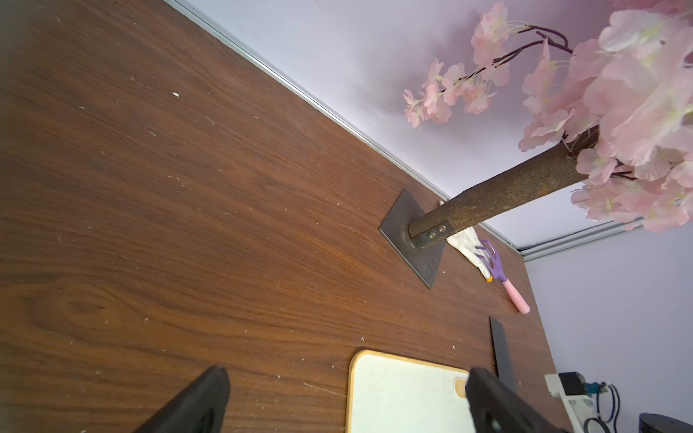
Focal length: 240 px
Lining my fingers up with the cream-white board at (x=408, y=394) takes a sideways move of 8.0 centimeters to the right.
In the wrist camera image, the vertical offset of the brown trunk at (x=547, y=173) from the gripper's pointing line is 1.3 centimeters up.
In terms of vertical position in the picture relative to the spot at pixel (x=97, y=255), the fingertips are further down.
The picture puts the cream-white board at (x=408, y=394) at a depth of 31.6 centimeters.
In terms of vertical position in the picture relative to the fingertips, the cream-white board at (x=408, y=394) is further down.
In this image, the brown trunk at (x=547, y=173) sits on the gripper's right.
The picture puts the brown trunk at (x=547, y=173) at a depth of 29.0 centimeters.
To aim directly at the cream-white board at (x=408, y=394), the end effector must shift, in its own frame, down.
